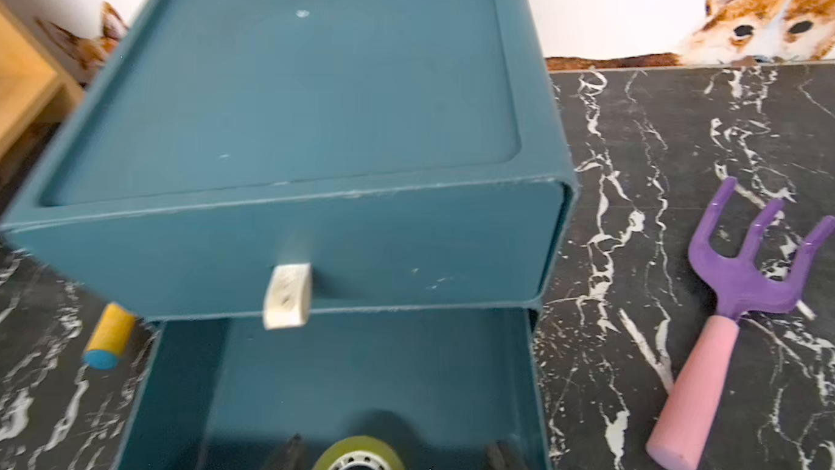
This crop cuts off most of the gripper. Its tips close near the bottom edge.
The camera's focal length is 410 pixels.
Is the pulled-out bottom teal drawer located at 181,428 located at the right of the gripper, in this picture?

No

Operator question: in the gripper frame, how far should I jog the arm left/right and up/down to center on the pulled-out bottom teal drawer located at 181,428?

Left: 0.119 metres; down: 0.105 metres

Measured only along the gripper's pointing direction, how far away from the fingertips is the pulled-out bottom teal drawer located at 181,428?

Around 0.093 metres

